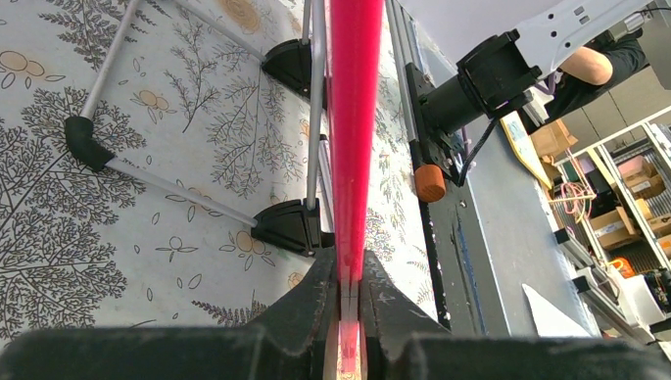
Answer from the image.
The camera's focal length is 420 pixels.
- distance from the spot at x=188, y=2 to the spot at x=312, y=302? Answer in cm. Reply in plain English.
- I get 27.9 centimetres.
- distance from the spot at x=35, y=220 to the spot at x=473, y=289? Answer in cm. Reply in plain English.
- I get 38.2 centimetres.
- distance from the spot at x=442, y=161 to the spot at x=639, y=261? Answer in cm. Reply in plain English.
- I get 383.4 centimetres.
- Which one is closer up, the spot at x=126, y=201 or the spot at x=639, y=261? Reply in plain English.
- The spot at x=126, y=201 is closer.
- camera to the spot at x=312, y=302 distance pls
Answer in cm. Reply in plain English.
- Estimated at 9.5 centimetres.
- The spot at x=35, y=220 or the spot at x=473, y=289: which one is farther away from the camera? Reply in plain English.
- The spot at x=473, y=289 is farther.
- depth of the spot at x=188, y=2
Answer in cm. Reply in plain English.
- Maybe 30.4 centimetres.
